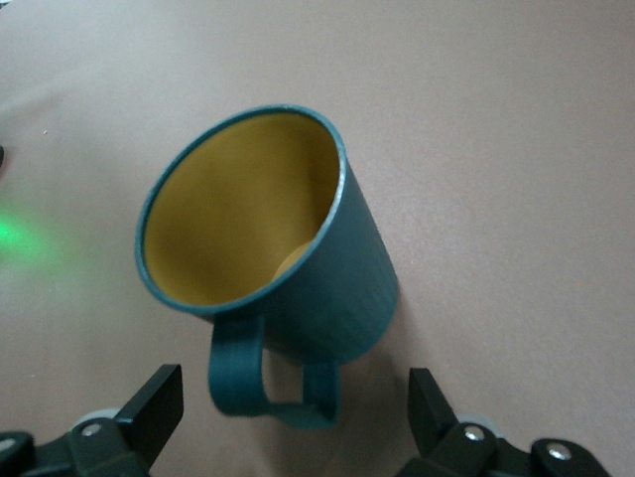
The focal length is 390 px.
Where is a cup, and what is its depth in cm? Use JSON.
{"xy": [259, 242], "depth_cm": 19.7}
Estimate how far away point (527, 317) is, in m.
0.17
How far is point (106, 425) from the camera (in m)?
0.11
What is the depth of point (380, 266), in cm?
15.4
